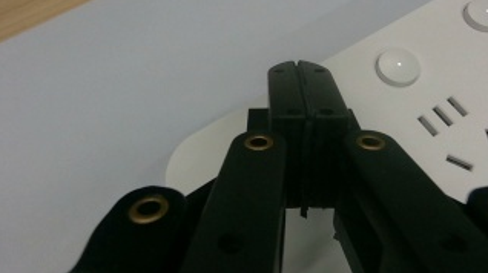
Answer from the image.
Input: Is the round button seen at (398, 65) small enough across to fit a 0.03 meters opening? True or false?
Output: True
